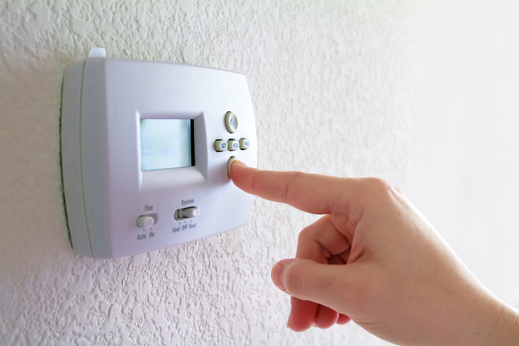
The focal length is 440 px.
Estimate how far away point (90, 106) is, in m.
0.21
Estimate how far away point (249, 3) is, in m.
0.30
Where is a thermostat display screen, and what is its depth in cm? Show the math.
Position in the image: (166, 144)
Edge pixels: (140, 149), (192, 138)
Size in pixels = √((192 - 140)² + (149 - 138)²) = 53 px
True size ≈ 2.9 cm
Distance = focal length × true size / size in pixels = 440 × 2.9 / 53 = 24.1 cm
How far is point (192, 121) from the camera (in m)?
0.25
